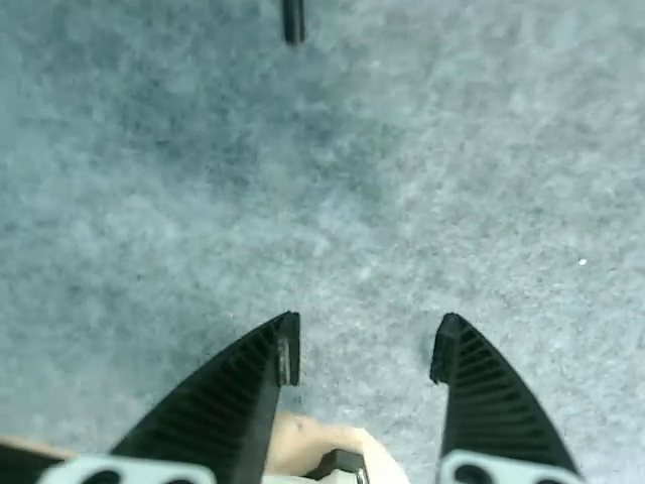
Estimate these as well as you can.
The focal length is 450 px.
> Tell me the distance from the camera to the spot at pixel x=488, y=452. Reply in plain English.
The distance from the camera to the spot at pixel x=488, y=452 comes out to 3.1 inches.
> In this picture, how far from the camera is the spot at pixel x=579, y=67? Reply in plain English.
The spot at pixel x=579, y=67 sits 5.1 inches from the camera.
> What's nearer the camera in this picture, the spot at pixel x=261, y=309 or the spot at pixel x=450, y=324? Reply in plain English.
Looking at the spot at pixel x=261, y=309 and the spot at pixel x=450, y=324, what sits nearer the lens is the spot at pixel x=450, y=324.
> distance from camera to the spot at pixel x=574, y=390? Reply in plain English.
Measured from the camera, the spot at pixel x=574, y=390 is 6.8 inches away.
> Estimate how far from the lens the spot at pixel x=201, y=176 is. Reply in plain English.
The camera sees the spot at pixel x=201, y=176 at a depth of 5.7 inches.
